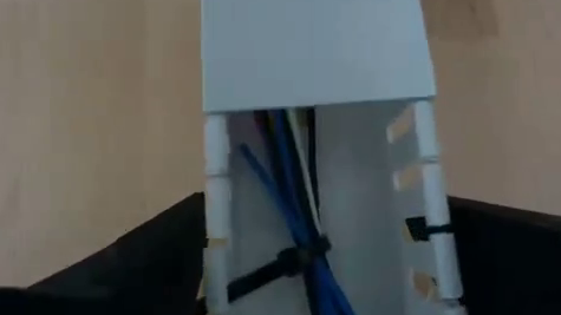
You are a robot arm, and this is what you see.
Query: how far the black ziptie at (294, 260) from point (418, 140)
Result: 0.049 m
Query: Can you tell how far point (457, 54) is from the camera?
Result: 0.131 m
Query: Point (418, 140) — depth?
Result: 0.083 m
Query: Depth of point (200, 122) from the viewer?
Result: 0.129 m
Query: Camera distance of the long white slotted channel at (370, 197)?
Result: 0.112 m
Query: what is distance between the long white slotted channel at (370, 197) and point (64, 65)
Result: 0.116 m
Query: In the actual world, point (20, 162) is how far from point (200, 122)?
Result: 0.063 m
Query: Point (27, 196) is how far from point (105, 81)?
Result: 0.046 m
